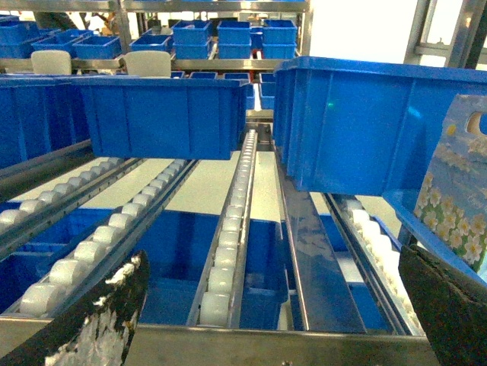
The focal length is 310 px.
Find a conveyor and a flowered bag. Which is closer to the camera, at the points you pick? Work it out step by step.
Conveyor: pixel (228, 252), depth ≈ 32.1 cm
Flowered bag: pixel (456, 199), depth ≈ 28.4 cm
Comparison: 28.4 < 32.1
Closer: flowered bag
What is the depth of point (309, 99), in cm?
37.3
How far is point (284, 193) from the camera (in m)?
0.416
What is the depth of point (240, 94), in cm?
71.4
